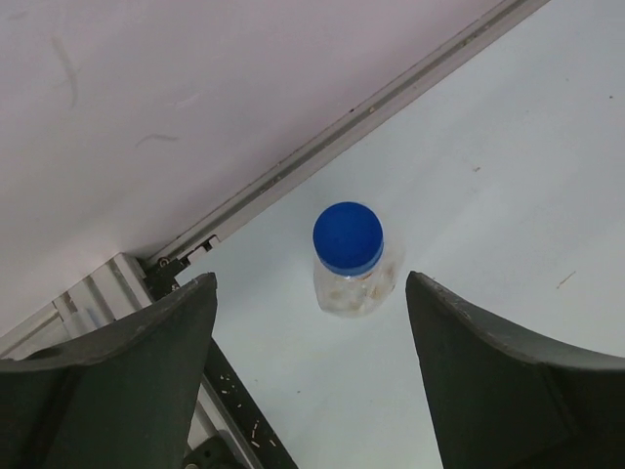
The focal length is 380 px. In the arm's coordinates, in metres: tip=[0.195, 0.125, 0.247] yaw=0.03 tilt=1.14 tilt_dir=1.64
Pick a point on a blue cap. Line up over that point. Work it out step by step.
Blue cap: at (348, 238)
Where the gripper would land: (335, 316)
Offset right in the picture ≈ 0.015 m
Offset up in the picture ≈ 0.020 m
Picture right, in the arm's axes = (cos(yaw), sin(yaw)) = (cos(0.03), sin(0.03)) = (1.000, 0.030)
Picture up, in the arm's axes = (-sin(yaw), cos(yaw)) = (-0.030, 1.000)
Move = offset right × picture right + offset up × picture up = 0.015 × (1.000, 0.030) + 0.020 × (-0.030, 1.000) = (0.014, 0.020) m
New position = tip + move = (0.195, 0.125) + (0.014, 0.020) = (0.209, 0.145) m
Length of the move = √(0.014² + 0.020²) = 0.024 m
Lined up before moving (within 0.02 m)? 0.024 ≥ 0.02, so no
